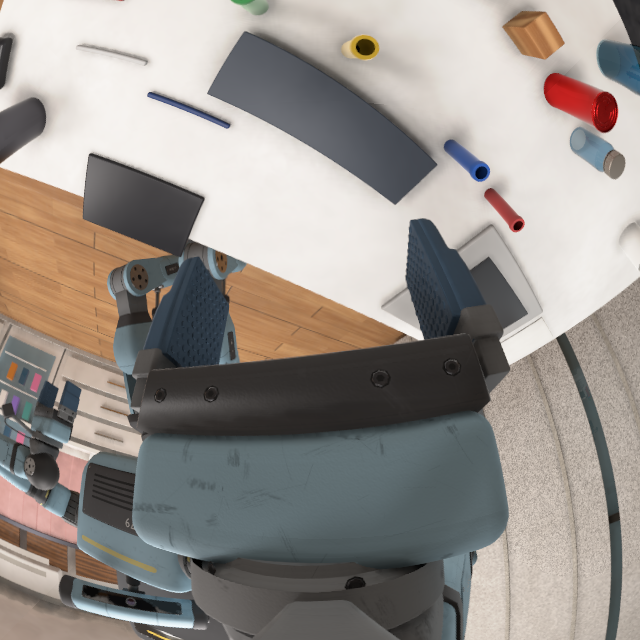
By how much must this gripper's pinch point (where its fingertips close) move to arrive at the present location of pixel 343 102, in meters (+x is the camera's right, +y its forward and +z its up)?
(0.033, 0.127, 0.228)

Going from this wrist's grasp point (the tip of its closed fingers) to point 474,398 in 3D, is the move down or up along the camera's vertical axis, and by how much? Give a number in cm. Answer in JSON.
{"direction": "down", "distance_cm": 4.3}

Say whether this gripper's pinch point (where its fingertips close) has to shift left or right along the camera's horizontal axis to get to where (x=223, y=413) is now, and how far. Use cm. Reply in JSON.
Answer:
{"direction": "left", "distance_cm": 1.8}

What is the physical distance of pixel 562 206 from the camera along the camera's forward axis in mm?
374

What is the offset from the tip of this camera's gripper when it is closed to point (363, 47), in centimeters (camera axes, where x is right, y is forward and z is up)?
(5.4, 7.1, 27.5)

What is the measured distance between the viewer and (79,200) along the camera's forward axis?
96.5 centimetres

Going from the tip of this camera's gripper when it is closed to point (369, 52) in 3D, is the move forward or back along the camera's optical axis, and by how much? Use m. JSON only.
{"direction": "forward", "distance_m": 0.054}

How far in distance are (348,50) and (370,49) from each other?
0.022 meters

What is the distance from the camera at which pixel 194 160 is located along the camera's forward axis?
325 mm

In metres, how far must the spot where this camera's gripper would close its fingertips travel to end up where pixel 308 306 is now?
1.637

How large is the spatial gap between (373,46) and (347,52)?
0.122 feet

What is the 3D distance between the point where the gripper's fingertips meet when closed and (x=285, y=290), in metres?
1.526

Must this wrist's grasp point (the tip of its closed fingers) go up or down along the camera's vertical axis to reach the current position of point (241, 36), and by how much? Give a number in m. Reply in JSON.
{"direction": "up", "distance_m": 0.279}

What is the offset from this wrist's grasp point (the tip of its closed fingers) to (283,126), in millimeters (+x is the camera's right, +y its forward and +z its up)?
(-38, 149, 208)

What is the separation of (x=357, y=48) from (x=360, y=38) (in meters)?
0.092

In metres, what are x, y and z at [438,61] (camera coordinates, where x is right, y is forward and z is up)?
(0.149, 0.219, 0.325)

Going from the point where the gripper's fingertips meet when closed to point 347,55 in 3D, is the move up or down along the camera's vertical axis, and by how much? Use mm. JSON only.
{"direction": "up", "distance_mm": 263}

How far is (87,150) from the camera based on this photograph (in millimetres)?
266

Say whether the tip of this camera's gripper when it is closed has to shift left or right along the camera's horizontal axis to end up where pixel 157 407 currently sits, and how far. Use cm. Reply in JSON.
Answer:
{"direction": "left", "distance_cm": 4.0}

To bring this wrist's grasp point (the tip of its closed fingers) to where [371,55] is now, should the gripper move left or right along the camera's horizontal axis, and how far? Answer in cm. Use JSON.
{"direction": "right", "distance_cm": 5.3}
